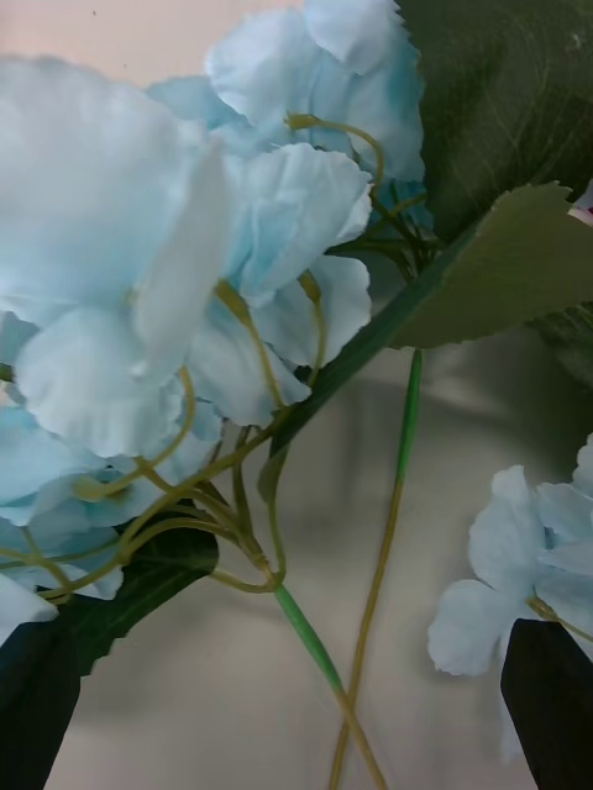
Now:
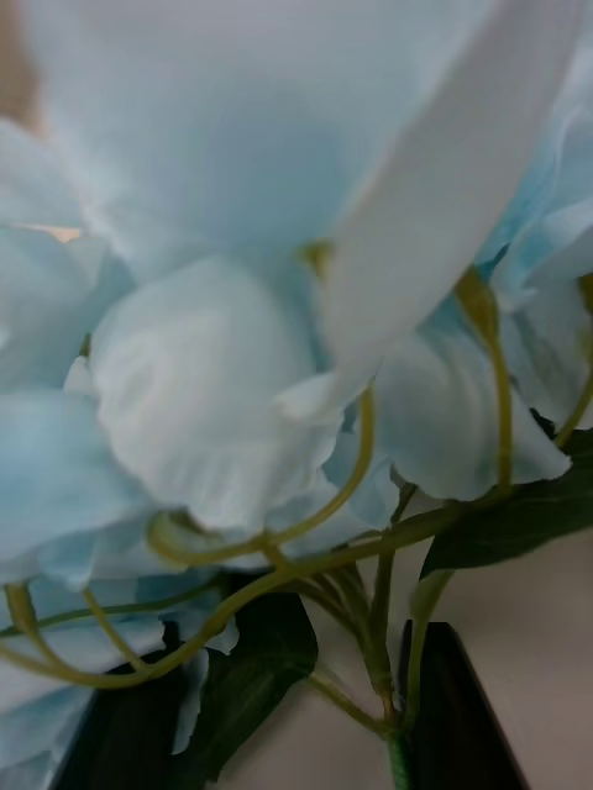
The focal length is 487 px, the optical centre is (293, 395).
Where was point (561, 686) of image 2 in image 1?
[311, 544]
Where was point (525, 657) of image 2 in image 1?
[290, 528]
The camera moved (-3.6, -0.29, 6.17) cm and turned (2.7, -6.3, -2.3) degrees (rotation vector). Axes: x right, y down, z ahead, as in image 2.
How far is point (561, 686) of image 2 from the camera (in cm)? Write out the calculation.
Same point in image 1: (311, 544)
Lens distortion: too large to triangulate
Depth: about 10.5 cm
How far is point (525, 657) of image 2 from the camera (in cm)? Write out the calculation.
Same point in image 1: (290, 528)
Lens distortion: small
With the camera's turn undone = (290, 528) rotated by (-2.7, 6.3, 2.3) degrees = (338, 555)
Parallax in x = 338 - 525 = -187 px
Pixels from centre = 338 - 293 = 45 px
Depth = (focal length * move right - pixels from centre * move ahead) / parallax = (487 * (-3.6) - 45 * 6.17) / (-187) = (-1753.2 - 277.65) / (-187) = -2030.85 / (-187) = 10.9 cm
